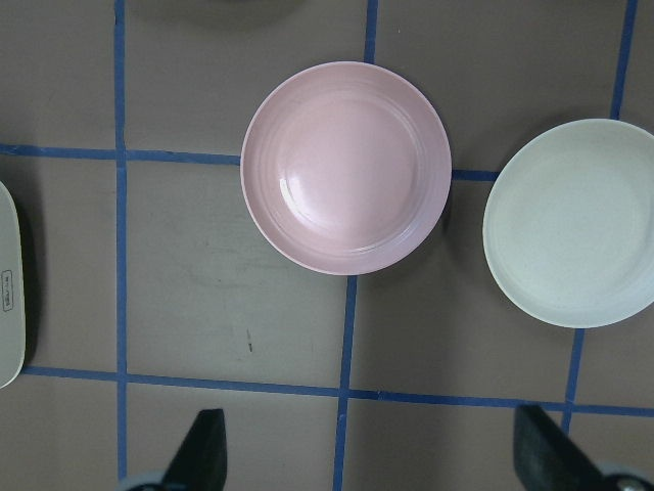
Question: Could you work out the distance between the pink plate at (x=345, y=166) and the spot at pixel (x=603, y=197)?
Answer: 26 cm.

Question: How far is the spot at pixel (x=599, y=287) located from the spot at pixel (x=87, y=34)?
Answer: 57 cm.

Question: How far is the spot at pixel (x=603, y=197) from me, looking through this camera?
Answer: 47 cm.

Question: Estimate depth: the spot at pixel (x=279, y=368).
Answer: 51 cm.

